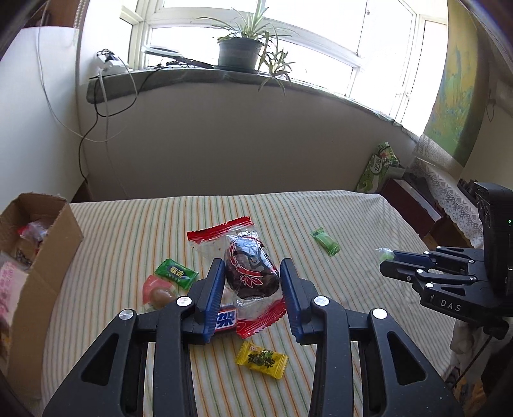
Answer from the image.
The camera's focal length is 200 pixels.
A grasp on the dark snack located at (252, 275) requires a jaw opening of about 2.8 cm.
